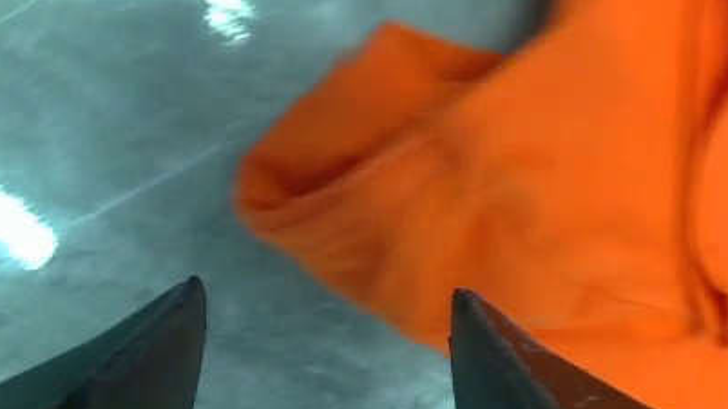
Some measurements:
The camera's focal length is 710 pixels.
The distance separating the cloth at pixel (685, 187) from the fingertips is 0.135m.
